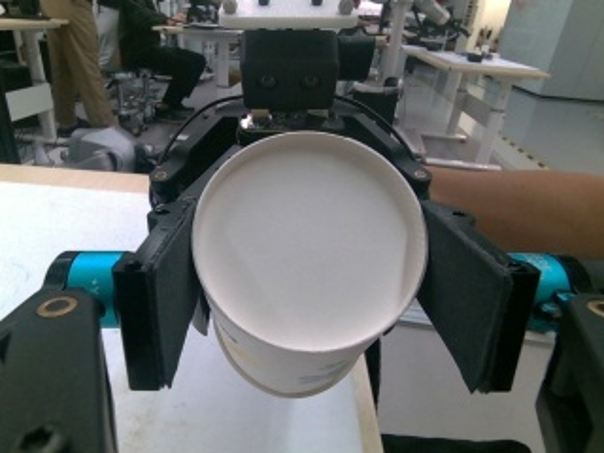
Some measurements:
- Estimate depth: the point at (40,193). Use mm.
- 540 mm
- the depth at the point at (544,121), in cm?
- 458 cm
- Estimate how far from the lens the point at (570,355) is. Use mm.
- 67 mm
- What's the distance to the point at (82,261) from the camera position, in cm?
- 8 cm
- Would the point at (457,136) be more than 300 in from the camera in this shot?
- No
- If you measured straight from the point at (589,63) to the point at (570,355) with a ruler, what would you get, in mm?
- 6184 mm
